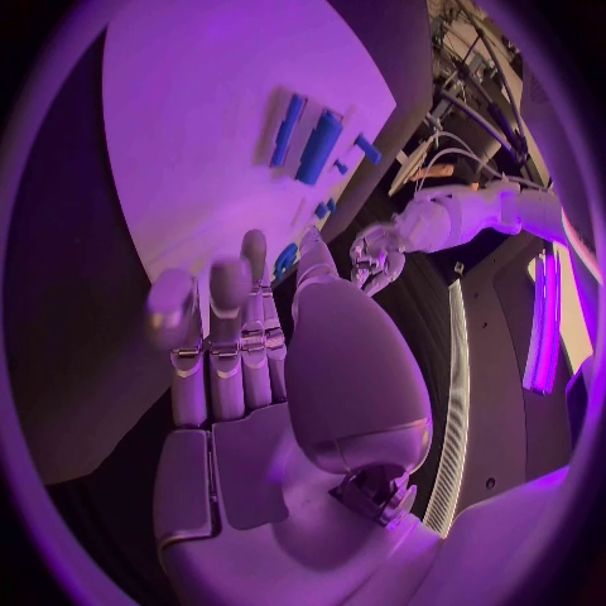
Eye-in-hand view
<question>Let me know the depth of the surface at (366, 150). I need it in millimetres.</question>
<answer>199</answer>
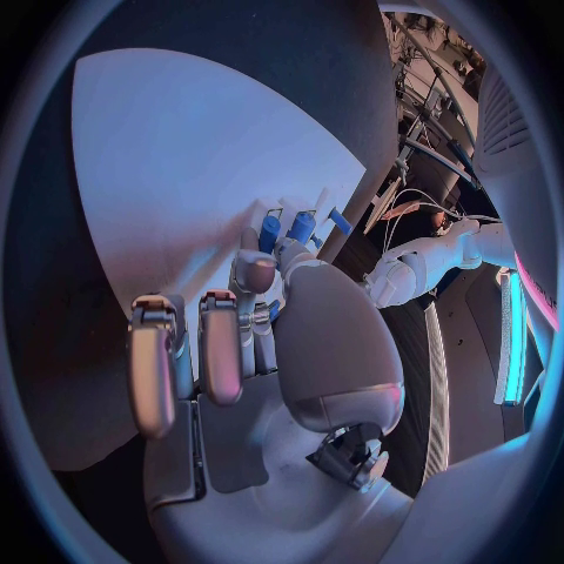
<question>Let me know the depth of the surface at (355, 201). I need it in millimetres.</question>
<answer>369</answer>
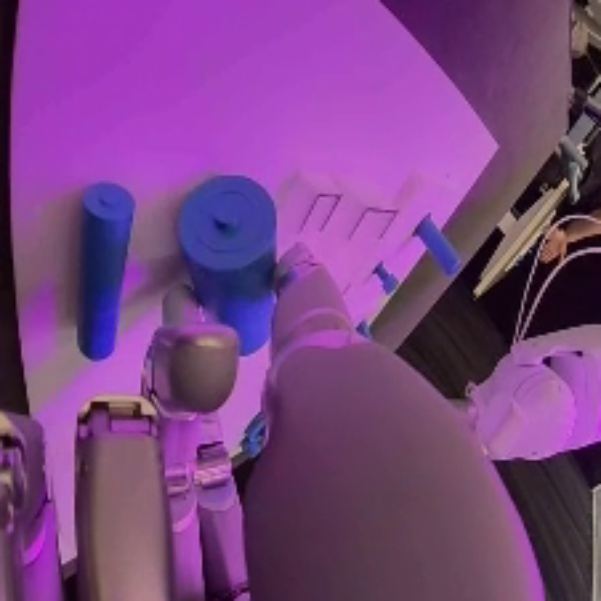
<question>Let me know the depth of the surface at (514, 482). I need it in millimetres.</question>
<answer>1515</answer>
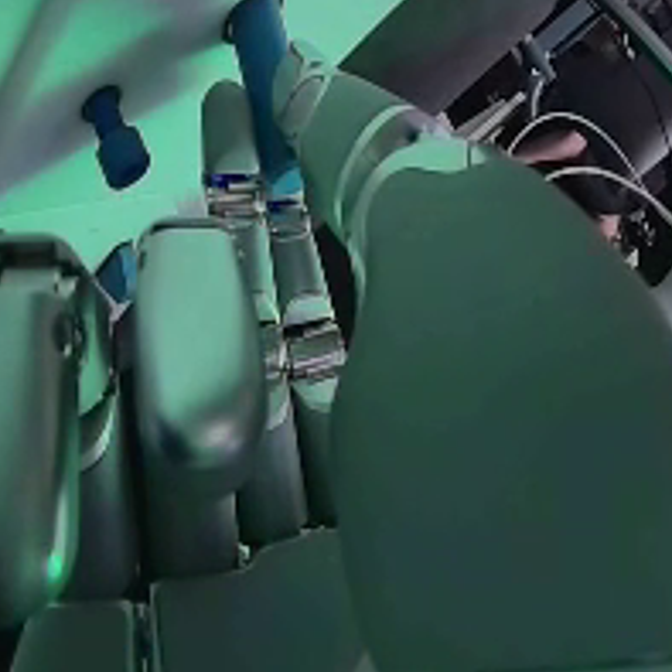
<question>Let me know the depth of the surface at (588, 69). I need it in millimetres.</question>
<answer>1232</answer>
